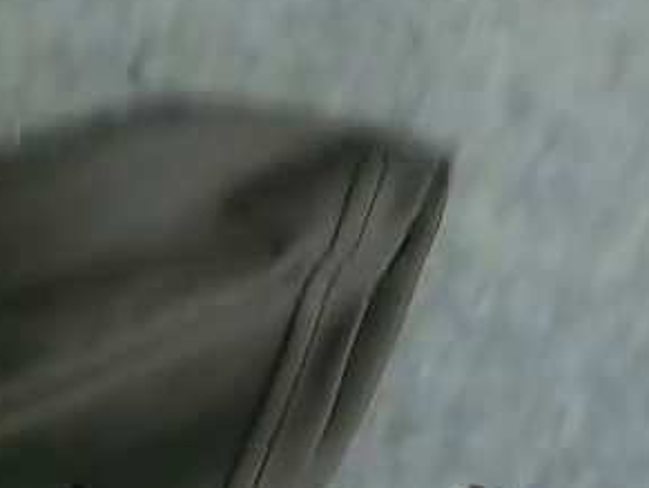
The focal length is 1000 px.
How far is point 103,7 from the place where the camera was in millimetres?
308

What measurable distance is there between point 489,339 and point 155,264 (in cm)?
9.7

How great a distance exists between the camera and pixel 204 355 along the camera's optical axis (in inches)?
9.95

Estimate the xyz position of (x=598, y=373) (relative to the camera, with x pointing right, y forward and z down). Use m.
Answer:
(0.076, 0.288, 0.036)

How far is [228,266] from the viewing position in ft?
0.857

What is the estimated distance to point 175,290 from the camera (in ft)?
0.841

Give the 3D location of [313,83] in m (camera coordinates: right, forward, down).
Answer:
(-0.004, 0.310, -0.048)

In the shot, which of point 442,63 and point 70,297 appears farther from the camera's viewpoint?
point 442,63

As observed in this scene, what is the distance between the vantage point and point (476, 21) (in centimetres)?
32.8

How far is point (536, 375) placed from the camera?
0.938 feet

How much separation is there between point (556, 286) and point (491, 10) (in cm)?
9.2

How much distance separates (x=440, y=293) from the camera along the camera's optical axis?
0.292 metres

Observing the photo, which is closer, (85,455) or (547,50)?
(85,455)

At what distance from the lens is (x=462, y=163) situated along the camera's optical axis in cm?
30.9

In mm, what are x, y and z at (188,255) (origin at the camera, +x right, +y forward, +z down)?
(-36, 262, 3)

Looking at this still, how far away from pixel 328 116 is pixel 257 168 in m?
0.034

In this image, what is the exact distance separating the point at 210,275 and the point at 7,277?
5.3 cm

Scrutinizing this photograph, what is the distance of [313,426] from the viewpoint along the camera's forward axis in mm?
257

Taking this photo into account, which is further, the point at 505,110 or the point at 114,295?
the point at 505,110

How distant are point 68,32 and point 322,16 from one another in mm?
78
